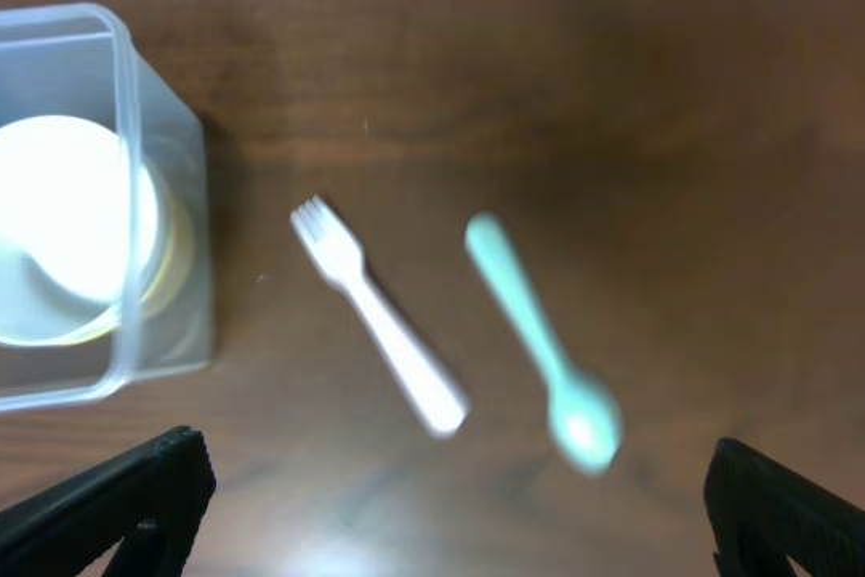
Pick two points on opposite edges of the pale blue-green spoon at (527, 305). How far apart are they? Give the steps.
Real span ≈ 16.3 cm
Edges: (482, 214), (607, 465)
Apparent span = sqrt((607 - 482)^2 + (465 - 214)^2) = 280 px
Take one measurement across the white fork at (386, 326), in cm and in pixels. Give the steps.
Real span ≈ 16.7 cm
Edges: (303, 204), (457, 429)
Apparent span = sqrt((457 - 303)^2 + (429 - 204)^2) = 273 px
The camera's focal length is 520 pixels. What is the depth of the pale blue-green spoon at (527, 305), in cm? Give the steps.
Distance = focal length * real span / apparent span = 520 * 16.3 / 280 = 30.3 cm
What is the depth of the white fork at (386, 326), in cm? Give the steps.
Distance = focal length * real span / apparent span = 520 * 16.7 / 273 = 31.8 cm
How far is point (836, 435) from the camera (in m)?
0.295
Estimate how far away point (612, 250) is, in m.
0.315
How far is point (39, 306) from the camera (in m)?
0.286
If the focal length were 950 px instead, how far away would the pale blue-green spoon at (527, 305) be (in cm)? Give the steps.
Distance = focal length * real span / apparent span = 950 * 16.3 / 280 = 55.3 cm
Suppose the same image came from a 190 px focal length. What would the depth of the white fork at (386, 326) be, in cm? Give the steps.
Distance = focal length * real span / apparent span = 190 * 16.7 / 273 = 11.6 cm
